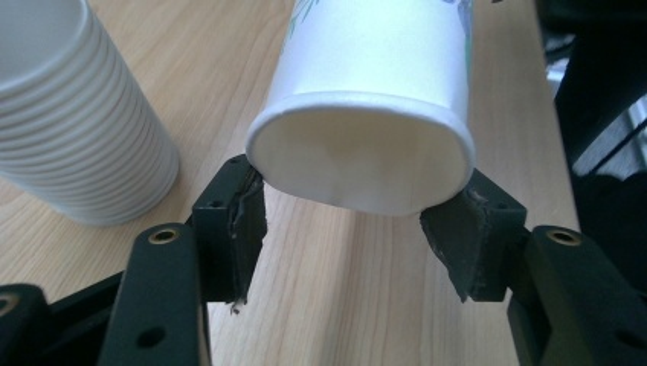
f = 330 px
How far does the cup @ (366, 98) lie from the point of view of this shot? about 6.3 centimeters
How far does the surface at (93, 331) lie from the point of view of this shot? about 6.5 centimeters
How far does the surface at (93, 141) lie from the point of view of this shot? about 13.9 centimeters
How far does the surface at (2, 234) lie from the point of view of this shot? about 18.2 centimeters
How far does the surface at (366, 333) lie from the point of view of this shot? about 16.2 centimeters
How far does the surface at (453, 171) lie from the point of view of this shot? about 7.7 centimeters
